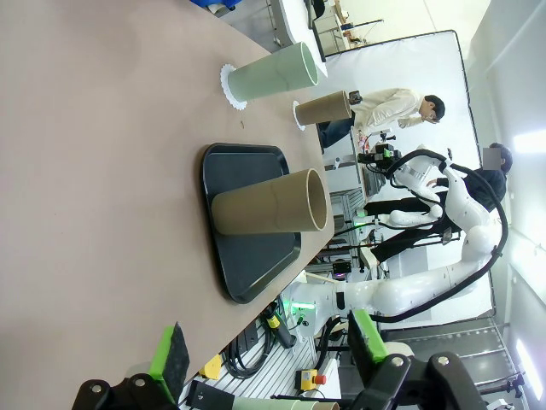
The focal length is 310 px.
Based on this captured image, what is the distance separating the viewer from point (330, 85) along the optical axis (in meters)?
3.013

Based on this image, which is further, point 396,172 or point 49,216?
point 396,172

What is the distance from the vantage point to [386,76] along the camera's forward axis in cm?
279.0

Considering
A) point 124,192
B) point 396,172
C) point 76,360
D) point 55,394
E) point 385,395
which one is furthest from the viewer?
point 396,172

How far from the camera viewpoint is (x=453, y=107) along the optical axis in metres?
2.668

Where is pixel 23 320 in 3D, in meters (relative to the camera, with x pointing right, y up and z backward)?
(-0.202, -0.090, -0.188)

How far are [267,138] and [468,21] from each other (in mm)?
3999

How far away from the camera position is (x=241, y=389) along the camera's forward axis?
2.291 ft

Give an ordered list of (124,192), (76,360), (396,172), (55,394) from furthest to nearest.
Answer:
(396,172)
(124,192)
(76,360)
(55,394)

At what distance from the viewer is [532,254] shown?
96.78 inches

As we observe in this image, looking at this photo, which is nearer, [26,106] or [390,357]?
[390,357]

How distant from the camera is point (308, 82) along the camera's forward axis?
515mm

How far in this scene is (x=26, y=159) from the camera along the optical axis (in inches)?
8.24

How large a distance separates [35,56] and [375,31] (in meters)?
4.174

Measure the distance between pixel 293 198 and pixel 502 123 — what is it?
371.0 centimetres

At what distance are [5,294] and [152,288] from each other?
0.176m

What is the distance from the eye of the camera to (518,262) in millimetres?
2735

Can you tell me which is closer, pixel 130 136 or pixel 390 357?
pixel 390 357

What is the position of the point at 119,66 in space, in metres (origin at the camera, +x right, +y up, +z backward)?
(-0.179, 0.175, -0.316)

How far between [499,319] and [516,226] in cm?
120.2

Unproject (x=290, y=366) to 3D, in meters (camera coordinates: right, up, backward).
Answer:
(0.077, -0.522, -0.955)

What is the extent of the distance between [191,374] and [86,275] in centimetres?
20.0

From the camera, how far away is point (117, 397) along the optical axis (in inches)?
3.31
